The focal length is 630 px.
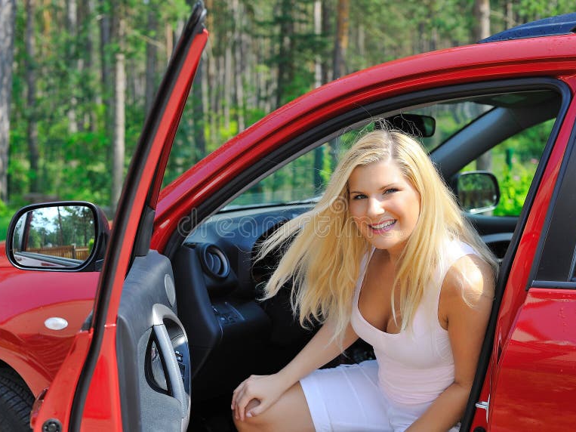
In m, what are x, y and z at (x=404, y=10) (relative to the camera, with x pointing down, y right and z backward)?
(-11.29, 6.38, -34.59)

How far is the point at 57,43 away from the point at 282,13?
872cm

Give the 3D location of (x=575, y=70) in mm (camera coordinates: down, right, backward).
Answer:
(-375, 742, -1623)

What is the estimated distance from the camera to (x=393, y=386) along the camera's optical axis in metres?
2.03

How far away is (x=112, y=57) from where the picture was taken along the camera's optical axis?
13614 mm

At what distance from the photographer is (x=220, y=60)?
4134cm

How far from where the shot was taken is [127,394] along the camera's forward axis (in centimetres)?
152

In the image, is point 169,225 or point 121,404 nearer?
point 121,404

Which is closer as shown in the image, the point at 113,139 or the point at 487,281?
the point at 487,281

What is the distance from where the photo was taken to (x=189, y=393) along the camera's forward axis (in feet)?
6.24

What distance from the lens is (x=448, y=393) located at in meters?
1.81

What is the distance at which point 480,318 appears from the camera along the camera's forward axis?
170cm

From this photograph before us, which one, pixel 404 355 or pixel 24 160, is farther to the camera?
pixel 24 160

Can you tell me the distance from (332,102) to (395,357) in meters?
0.81

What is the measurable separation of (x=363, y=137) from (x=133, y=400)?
101cm

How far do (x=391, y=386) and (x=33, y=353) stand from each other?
115 centimetres

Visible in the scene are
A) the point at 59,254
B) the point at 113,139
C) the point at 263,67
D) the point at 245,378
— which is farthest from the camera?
the point at 263,67

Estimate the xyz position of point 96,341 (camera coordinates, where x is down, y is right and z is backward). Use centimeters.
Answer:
(29, -45, -148)

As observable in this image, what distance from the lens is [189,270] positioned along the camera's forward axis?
2221 mm

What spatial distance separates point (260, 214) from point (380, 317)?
1029mm

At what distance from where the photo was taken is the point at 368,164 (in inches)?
75.2

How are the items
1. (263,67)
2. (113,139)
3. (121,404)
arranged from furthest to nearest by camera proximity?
(263,67) → (113,139) → (121,404)

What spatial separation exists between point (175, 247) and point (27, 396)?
674mm
